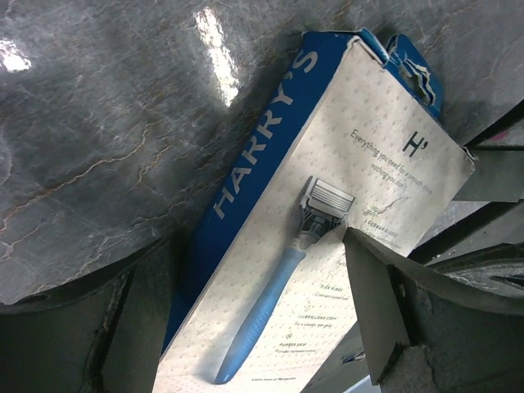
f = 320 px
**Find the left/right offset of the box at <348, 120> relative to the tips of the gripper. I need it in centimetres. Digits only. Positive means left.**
-3.3

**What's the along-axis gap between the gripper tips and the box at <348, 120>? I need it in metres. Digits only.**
0.020

